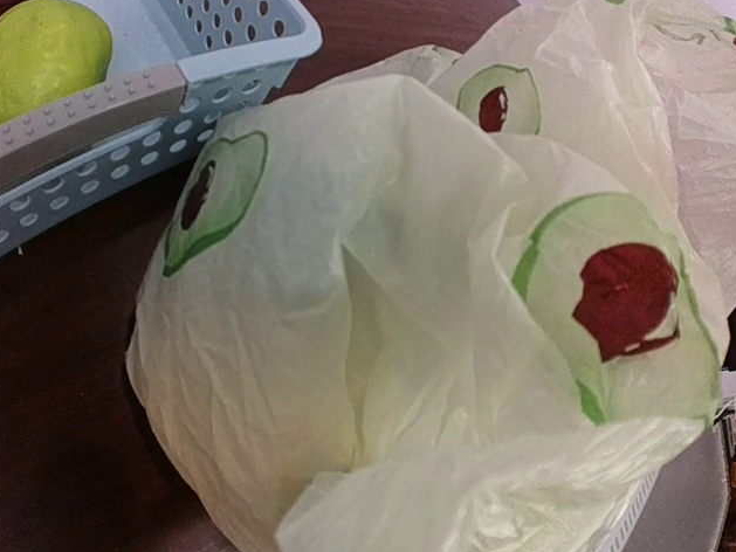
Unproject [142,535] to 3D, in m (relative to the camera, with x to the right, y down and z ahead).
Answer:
(-0.094, 0.105, 0.119)

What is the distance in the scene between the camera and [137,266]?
0.155 metres

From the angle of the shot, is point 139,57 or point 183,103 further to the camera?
point 139,57

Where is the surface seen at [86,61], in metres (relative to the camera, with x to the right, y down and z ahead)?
(-0.107, -0.082, 0.108)

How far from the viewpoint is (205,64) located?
107 millimetres

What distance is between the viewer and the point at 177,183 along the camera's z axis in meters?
0.175

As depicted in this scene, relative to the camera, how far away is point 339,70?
0.844 feet

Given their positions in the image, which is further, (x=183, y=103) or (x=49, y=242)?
(x=49, y=242)

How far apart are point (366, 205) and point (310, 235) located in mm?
14

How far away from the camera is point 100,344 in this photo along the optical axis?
137mm

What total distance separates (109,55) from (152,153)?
50mm

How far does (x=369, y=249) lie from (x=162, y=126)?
0.110 metres

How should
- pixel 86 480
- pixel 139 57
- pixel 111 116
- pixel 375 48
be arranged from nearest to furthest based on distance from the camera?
pixel 111 116 < pixel 86 480 < pixel 139 57 < pixel 375 48

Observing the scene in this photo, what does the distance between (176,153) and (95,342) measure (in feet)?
0.301

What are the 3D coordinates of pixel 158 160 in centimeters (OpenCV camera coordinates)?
(-9.5, -5.3, 15.7)

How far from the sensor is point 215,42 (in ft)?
0.579

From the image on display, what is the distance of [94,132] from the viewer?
91mm

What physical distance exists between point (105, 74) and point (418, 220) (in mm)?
155

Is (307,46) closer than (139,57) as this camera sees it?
Yes

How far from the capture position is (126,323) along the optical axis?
0.479ft

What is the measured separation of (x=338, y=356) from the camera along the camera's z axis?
0.080 metres

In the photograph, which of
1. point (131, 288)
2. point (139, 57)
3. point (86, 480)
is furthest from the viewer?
point (139, 57)

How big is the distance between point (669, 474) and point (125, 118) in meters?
0.599
